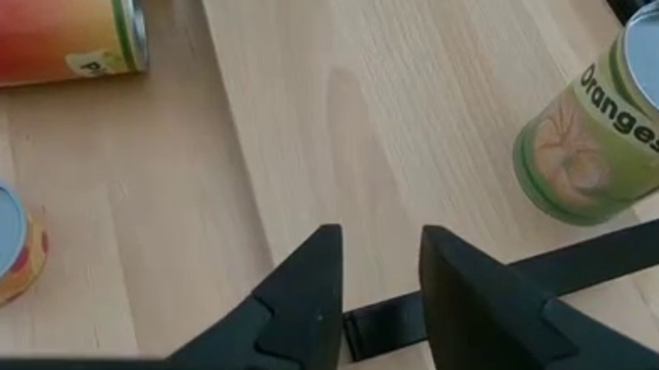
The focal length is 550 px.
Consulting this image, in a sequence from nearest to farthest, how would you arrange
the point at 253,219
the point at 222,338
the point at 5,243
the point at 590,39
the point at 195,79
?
the point at 222,338 → the point at 5,243 → the point at 253,219 → the point at 195,79 → the point at 590,39

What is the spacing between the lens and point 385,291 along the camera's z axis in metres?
0.261

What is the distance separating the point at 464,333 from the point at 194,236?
24.4 centimetres

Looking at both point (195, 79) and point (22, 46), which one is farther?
point (195, 79)

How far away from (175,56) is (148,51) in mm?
17

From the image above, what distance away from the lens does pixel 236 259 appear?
0.998ft

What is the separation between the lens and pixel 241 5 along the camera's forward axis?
313 millimetres

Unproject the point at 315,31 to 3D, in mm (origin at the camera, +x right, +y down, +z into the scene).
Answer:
(-8, -88, 313)

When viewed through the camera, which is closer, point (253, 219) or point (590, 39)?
point (253, 219)

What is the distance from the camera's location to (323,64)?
0.306 meters

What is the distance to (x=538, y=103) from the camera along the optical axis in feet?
1.038

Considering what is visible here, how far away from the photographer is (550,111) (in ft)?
0.883

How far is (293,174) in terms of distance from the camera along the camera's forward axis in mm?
278

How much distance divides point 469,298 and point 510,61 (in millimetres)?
277

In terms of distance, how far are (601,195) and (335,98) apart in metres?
0.142

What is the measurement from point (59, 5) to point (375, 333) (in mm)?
251

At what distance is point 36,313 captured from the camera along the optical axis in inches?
11.00

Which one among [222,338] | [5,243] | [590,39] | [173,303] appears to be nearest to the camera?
[222,338]

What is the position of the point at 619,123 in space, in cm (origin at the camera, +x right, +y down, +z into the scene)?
(11.9, -2.5, 22.2)

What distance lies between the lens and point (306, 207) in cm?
27.2

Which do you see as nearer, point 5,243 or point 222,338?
point 222,338

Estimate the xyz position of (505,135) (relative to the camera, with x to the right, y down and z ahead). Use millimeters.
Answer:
(98, -28, 305)

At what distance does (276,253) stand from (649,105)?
169 millimetres
